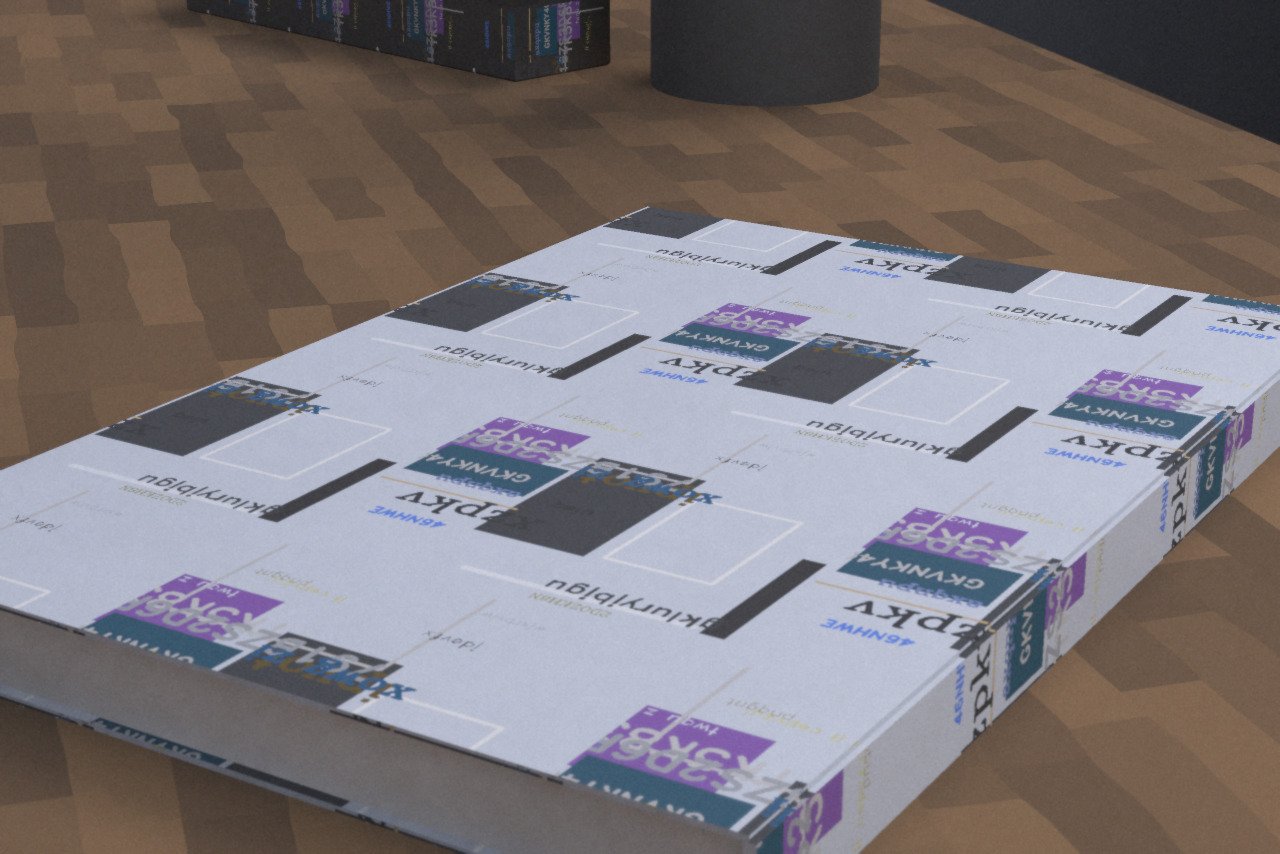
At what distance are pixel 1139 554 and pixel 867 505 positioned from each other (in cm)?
4.7

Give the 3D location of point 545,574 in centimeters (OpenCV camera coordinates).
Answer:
(-1.4, 2.2, 34.4)

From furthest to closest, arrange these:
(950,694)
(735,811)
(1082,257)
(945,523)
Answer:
(1082,257) > (945,523) > (950,694) > (735,811)

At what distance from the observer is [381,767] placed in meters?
0.30

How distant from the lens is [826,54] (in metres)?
0.73

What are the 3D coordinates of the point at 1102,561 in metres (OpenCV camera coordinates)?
(0.073, 0.021, 0.362)

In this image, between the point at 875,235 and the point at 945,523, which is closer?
the point at 945,523

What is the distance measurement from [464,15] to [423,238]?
8.43 inches

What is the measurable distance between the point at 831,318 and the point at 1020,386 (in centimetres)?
5.3

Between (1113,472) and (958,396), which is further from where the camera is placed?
(958,396)

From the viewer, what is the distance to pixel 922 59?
0.80 meters

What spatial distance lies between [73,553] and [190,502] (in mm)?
25

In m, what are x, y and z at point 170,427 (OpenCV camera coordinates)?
(-0.083, 0.000, 0.405)

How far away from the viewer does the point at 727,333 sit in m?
0.46

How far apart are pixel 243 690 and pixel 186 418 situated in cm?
10.5

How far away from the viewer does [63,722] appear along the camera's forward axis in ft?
1.09

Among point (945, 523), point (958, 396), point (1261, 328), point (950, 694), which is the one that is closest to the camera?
point (950, 694)

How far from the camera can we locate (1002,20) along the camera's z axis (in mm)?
1593

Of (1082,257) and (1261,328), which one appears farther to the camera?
(1082,257)

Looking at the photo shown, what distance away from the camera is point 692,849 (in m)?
0.28

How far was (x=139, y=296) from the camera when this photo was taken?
53.5 cm

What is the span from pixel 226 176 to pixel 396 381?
236 mm

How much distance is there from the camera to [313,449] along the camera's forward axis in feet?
1.29
